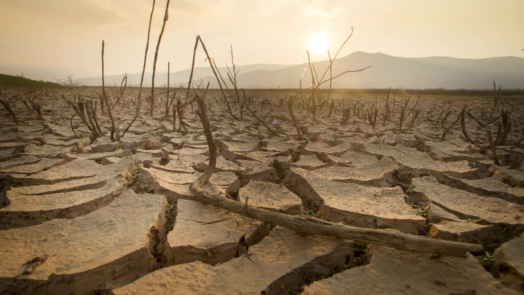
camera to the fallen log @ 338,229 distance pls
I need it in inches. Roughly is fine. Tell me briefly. Relative to the camera, the fallen log @ 338,229 sits at a depth of 25 in.
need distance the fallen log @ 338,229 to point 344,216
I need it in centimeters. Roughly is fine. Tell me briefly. The real-world distance between the fallen log @ 338,229 and point 344,216 is approximately 3 cm.
